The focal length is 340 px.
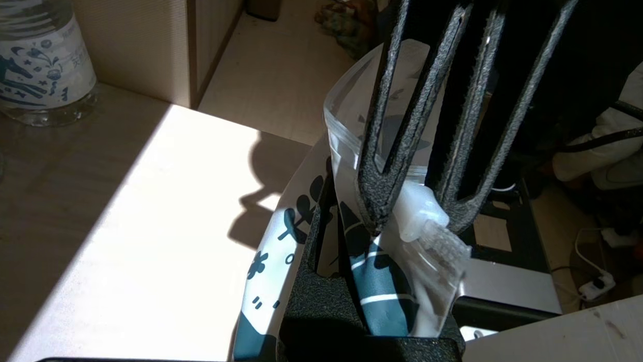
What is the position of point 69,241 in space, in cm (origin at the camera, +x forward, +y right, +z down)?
(22.2, -16.7, 4.0)

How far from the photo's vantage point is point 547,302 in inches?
16.26

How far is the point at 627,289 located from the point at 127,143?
187.6 centimetres

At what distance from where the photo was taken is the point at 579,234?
1.535 m

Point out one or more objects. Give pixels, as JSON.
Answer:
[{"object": "toothbrush", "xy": [430, 229]}]

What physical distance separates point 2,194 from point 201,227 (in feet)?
0.428

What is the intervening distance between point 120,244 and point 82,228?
0.027m

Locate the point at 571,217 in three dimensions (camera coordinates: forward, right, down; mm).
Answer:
(1622, 1229, 181)

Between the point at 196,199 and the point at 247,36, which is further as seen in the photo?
the point at 247,36

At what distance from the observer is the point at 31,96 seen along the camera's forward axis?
237 millimetres

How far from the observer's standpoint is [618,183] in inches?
54.88

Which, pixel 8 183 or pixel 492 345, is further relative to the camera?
pixel 492 345

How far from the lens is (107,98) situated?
0.297m

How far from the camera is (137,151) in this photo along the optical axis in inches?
10.85

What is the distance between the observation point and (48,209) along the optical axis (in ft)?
0.755

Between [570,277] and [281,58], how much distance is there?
165.9cm

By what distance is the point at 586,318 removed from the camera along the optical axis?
0.747ft

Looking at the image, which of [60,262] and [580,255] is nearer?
[60,262]
